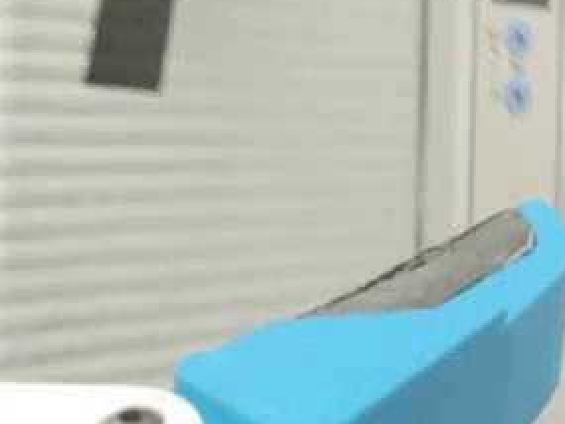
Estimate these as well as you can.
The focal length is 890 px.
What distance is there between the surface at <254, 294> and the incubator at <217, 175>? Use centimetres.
About 2.8 cm apart.
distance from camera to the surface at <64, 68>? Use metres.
Looks like 0.180 m.
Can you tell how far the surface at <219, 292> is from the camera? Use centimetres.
It's roughly 19.8 cm from the lens.
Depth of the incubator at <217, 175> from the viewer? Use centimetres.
The incubator at <217, 175> sits about 19.6 cm away.
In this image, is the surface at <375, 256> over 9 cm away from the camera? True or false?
true
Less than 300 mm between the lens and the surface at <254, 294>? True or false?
true
